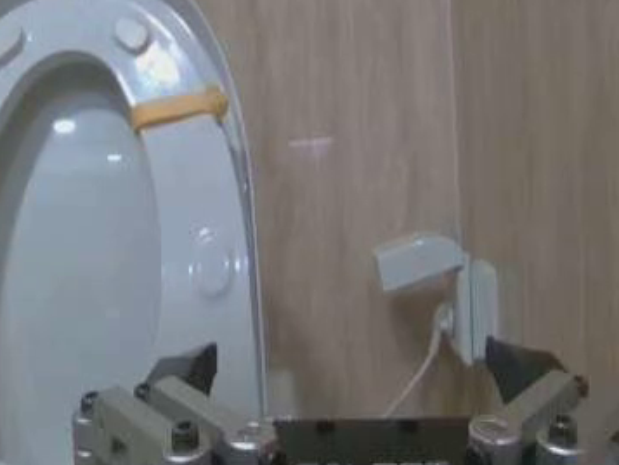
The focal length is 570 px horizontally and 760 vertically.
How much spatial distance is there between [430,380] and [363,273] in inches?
6.17

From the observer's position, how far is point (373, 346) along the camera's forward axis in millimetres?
854

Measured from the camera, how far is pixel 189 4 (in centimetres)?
59.4

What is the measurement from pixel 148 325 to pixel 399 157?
44.4 cm

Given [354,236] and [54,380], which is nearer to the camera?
[54,380]

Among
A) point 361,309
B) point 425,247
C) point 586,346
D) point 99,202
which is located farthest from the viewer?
point 361,309

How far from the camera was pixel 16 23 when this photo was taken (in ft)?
1.93

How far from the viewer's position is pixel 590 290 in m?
0.51

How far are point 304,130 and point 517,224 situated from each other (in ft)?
1.12

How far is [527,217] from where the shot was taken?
64.0 cm

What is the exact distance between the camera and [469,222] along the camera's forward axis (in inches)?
33.24

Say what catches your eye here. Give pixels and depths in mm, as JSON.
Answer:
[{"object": "lid", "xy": [52, 266], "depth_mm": 587}]

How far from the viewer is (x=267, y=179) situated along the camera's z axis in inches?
33.94

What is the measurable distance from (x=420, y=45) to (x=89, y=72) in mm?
501

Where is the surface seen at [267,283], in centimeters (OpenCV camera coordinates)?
(-6.2, 5.7, 86.2)

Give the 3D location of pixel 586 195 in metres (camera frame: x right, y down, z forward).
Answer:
(0.258, -0.026, 0.509)

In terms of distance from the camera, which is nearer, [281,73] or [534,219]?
[534,219]

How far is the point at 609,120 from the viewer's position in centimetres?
46.5
